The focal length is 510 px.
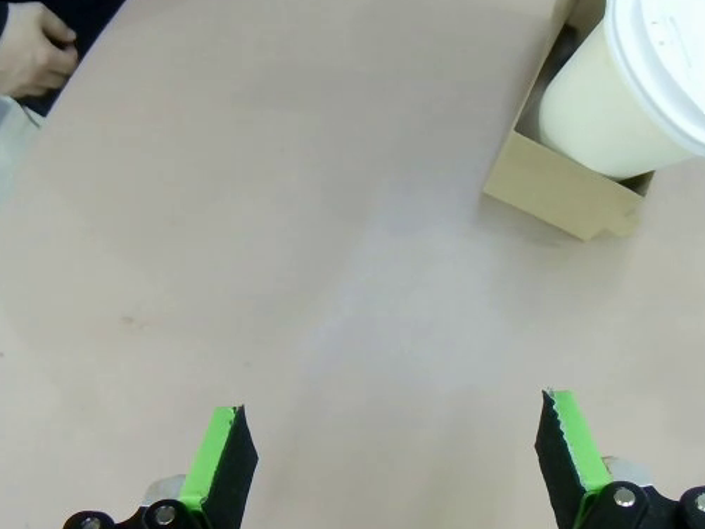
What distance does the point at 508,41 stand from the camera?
37.4 centimetres

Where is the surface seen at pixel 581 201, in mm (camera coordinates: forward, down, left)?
(283, -38, -137)

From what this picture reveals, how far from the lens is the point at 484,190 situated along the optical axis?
341mm

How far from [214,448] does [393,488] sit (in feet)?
0.712

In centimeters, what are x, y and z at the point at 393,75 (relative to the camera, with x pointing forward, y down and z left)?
(37.2, -14.5, -3.0)

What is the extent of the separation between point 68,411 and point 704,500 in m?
0.383

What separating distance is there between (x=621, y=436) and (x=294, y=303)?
0.794 feet

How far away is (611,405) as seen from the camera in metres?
0.307

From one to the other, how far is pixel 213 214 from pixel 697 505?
0.335 m

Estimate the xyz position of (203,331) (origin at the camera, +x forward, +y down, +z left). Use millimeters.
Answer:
(336, 45, 102)

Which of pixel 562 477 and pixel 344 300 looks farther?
pixel 344 300

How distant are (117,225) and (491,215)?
0.274 m

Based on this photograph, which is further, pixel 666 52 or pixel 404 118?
pixel 404 118

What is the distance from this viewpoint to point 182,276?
346mm

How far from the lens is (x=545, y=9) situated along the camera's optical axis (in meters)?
0.380

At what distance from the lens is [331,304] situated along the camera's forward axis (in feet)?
1.100

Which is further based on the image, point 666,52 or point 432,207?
point 432,207

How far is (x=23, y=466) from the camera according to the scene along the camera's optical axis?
0.320 metres

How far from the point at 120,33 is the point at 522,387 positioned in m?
0.446

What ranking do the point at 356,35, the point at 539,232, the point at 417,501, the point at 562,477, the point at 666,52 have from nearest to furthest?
the point at 562,477 → the point at 666,52 → the point at 417,501 → the point at 539,232 → the point at 356,35

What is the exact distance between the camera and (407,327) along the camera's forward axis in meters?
0.329

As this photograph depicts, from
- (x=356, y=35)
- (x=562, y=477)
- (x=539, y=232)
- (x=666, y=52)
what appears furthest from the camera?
(x=356, y=35)

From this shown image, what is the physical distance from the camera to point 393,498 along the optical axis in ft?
0.998
